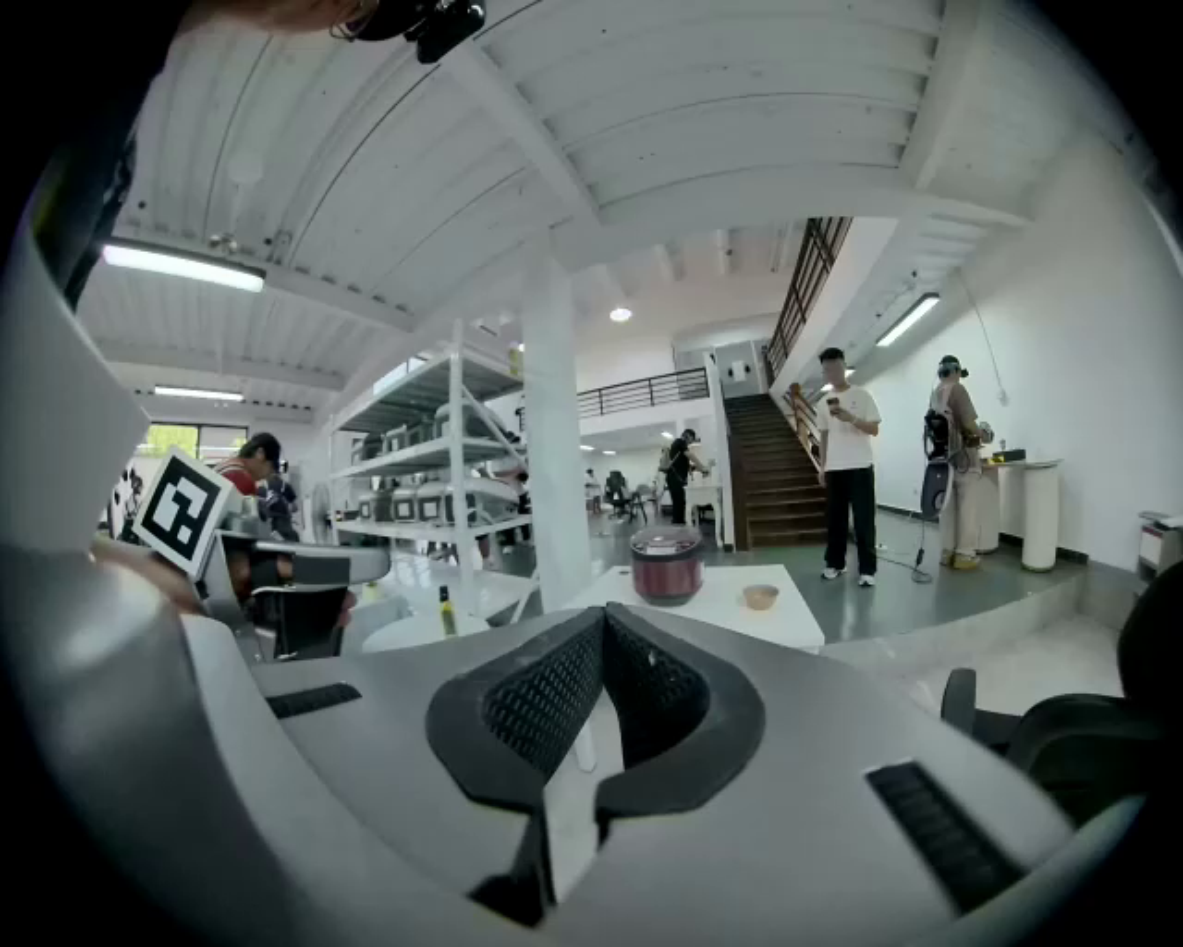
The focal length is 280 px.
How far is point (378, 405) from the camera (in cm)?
158.8
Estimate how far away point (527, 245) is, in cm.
156.7
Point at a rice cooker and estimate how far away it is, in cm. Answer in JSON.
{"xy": [666, 565], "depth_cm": 81.7}
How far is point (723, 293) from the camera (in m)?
6.42
